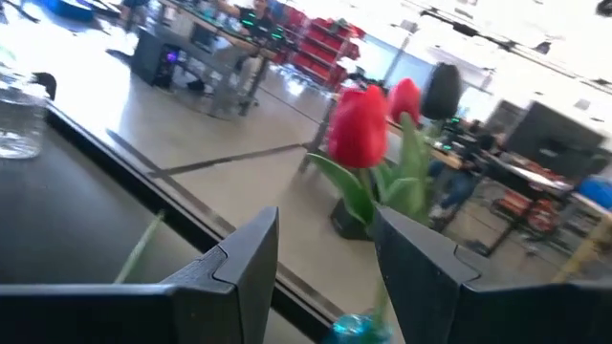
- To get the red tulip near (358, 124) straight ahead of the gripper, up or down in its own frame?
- up
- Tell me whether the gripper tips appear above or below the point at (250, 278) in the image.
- above
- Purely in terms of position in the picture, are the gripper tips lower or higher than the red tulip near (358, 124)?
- lower
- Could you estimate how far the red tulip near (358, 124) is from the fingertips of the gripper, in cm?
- 6.7 cm
